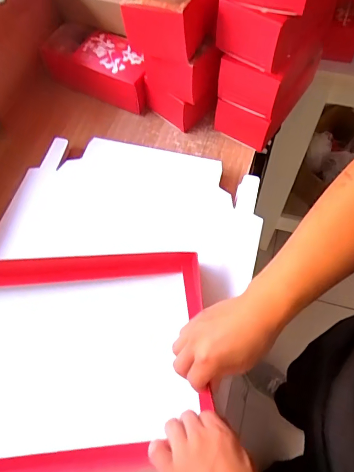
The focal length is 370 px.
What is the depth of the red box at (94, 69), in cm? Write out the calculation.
Opposite edges: (41, 49), (146, 93)
Real size ≈ 19.6 cm
Size in the image = √((146 - 41)² + (93 - 49)²) = 114 px
Depth = focal length · real size / size in the image = 370 · 19.6 / 114 = 63.6 cm
